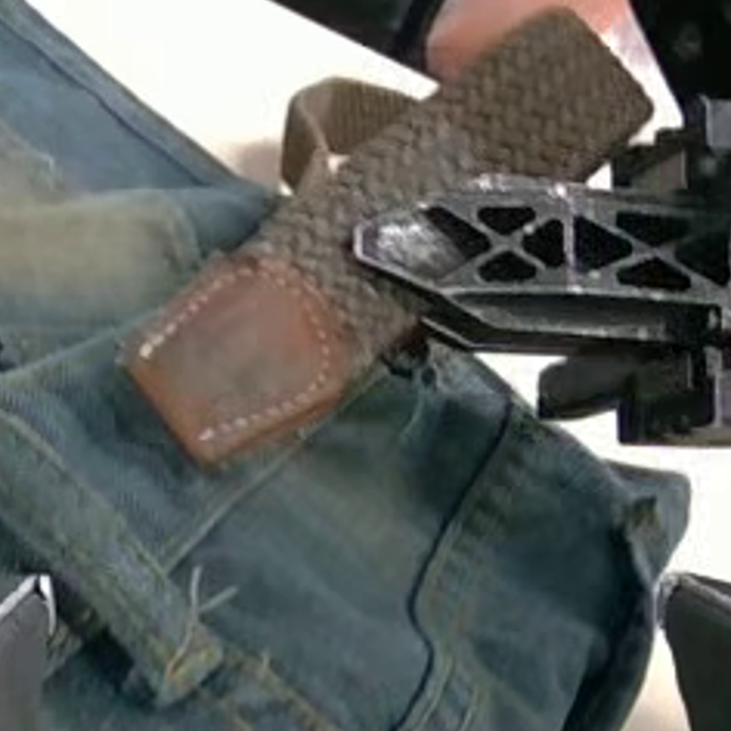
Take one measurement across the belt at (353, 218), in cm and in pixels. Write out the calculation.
Actual size ≈ 12.1 cm
Edge pixels: (150, 401), (574, 20)
Apparent size = √((574 - 150)² + (401 - 20)²) = 570 px
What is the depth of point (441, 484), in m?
0.306
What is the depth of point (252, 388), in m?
0.235
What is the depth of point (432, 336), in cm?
24.5
